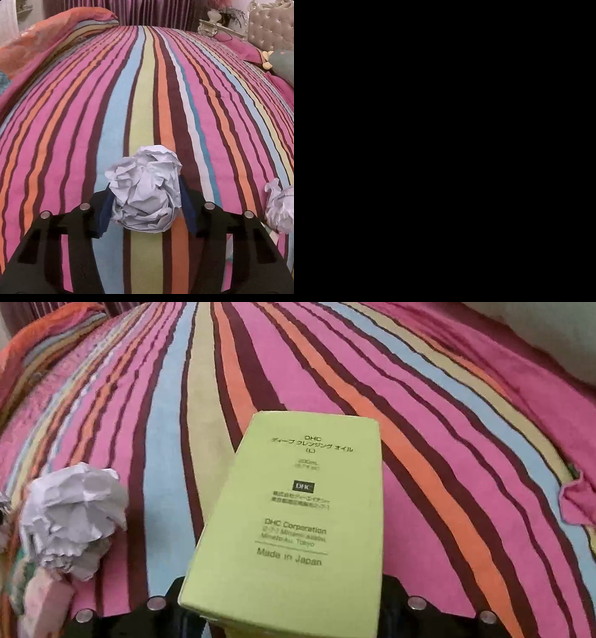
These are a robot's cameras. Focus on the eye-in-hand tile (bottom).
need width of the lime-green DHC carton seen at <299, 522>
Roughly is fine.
6 cm

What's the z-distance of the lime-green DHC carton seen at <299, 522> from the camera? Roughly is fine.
8 cm

